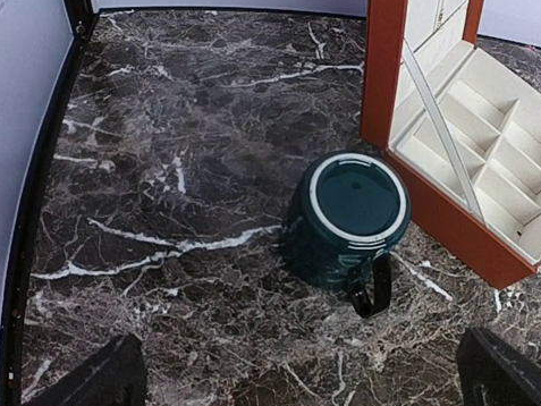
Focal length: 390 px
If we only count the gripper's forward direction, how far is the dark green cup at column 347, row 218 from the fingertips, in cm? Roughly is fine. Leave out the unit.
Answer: 15
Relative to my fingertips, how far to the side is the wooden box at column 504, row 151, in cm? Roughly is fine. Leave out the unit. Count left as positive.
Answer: -23
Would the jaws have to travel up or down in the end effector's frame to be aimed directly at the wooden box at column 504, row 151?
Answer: down
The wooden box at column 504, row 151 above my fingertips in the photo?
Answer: yes
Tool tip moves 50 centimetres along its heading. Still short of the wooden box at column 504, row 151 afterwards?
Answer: no
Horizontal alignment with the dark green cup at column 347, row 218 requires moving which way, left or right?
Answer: right
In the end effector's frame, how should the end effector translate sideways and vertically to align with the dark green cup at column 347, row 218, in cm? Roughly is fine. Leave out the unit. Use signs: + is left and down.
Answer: -3, 5
